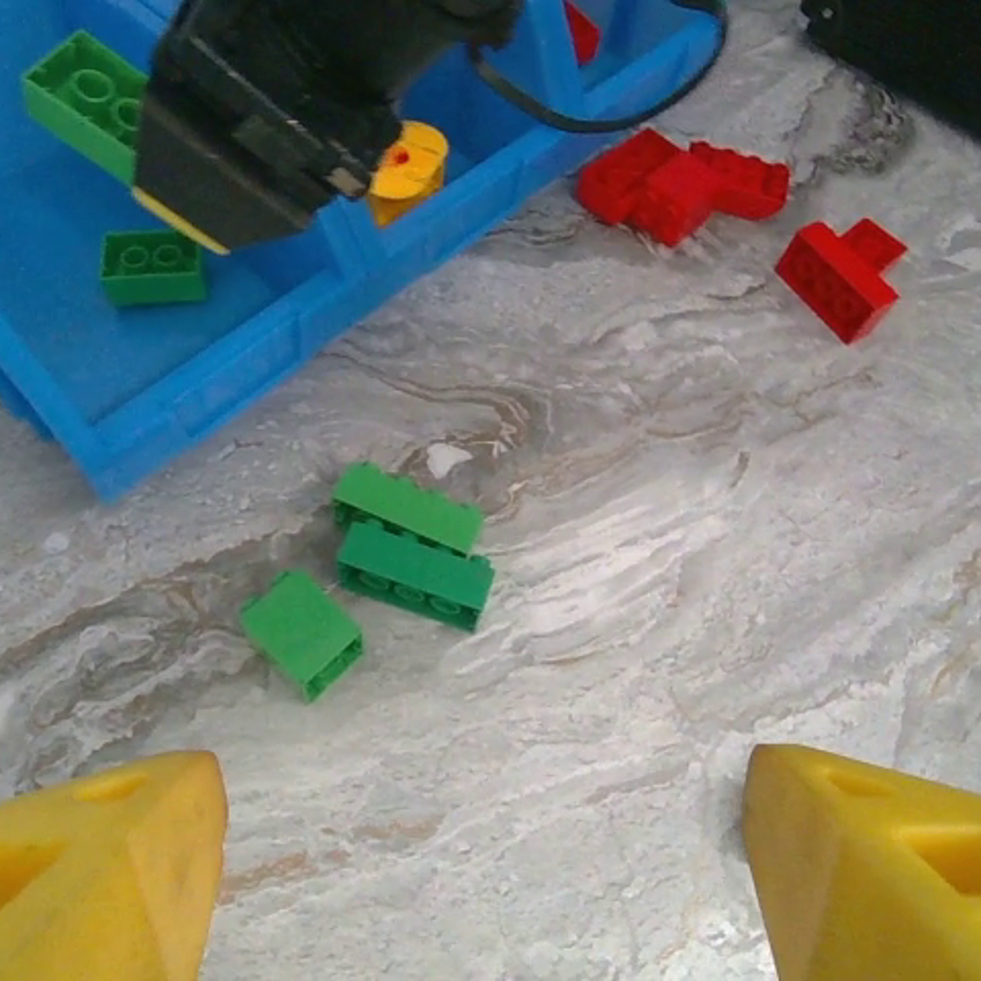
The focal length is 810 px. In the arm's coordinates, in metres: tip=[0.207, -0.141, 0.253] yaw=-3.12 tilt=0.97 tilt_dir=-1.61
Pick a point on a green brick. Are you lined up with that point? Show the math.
Green brick: at (366, 495)
Where the gripper would land if lowered straight down: (428, 898)
Gap right in the image ≈ -0.032 m
Gap up in the image ≈ 0.153 m
Image right, in the arm's axes = (cos(yaw), sin(yaw)) = (cos(-3.12), sin(-3.12)) = (-1.000, -0.022)
Image up, in the arm's axes = (-sin(yaw), cos(yaw)) = (0.022, -1.000)
Move = gap right · image right + gap up · image up = -0.032 · (-1.000, -0.022) + 0.153 · (0.022, -1.000) = (0.035, -0.152) m
Target = tip + move = (0.207, -0.141) + (0.035, -0.152) = (0.242, -0.293) m
Distance to move = √(0.035² + (-0.152)²) = 0.156 m
Lined up (within 0.02 m)? 0.156 ≥ 0.02, so no
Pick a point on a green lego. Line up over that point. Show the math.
Green lego: at (303, 632)
Where the gripper would land if lowered straight down: (428, 898)
Gap right in the image ≈ -0.053 m
Gap up in the image ≈ 0.091 m
Image right, in the arm's axes = (cos(yaw), sin(yaw)) = (cos(-3.12), sin(-3.12)) = (-1.000, -0.022)
Image up, in the arm's axes = (-sin(yaw), cos(yaw)) = (0.022, -1.000)
Move = gap right · image right + gap up · image up = -0.053 · (-1.000, -0.022) + 0.091 · (0.022, -1.000) = (0.055, -0.090) m
Target = tip + move = (0.207, -0.141) + (0.055, -0.090) = (0.262, -0.231) m
Distance to move = √(0.055² + (-0.090)²) = 0.105 m
Lined up before moving (within 0.02 m)? 0.105 ≥ 0.02, so no
